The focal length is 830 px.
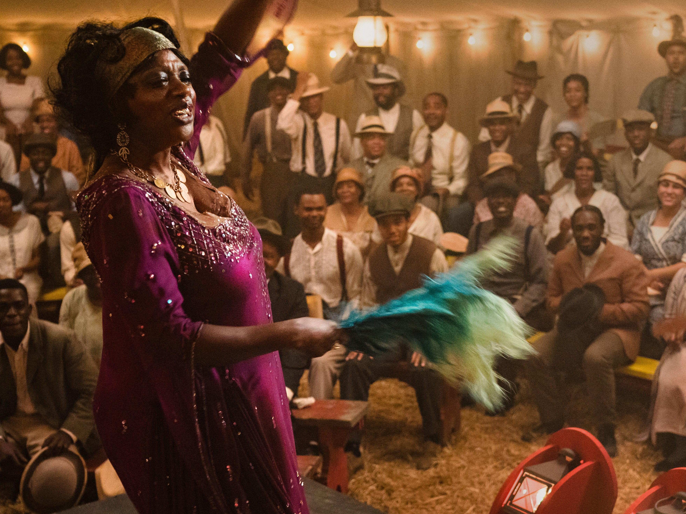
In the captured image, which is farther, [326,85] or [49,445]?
[326,85]

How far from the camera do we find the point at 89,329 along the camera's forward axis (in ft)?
17.7

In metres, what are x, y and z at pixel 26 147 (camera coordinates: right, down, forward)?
(-2.30, -0.80, 6.10)

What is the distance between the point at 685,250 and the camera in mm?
4941

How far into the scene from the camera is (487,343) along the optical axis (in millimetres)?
1686

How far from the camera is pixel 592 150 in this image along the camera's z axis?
17.8ft

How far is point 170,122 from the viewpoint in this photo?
163 cm

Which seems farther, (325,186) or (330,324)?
(325,186)

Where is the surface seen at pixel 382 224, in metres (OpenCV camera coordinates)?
(0.29, -0.23, 5.91)

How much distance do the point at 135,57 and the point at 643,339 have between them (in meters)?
4.37

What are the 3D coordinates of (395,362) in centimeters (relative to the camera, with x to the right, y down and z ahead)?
(35, 70, 548)

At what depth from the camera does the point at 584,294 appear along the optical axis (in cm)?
540

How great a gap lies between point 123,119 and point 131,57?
12 centimetres

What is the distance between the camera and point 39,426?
495cm

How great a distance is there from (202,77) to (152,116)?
13.9 inches

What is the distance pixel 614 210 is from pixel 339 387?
2172 mm

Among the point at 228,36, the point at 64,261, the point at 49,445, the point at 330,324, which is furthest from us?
the point at 64,261

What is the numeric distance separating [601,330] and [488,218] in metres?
1.10

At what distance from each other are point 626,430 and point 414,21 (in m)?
3.20

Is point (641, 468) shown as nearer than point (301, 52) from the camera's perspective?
Yes

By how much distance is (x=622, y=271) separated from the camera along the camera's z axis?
5242 mm

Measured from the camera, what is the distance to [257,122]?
6427 mm

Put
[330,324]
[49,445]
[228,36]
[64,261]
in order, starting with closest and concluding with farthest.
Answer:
[330,324], [228,36], [49,445], [64,261]
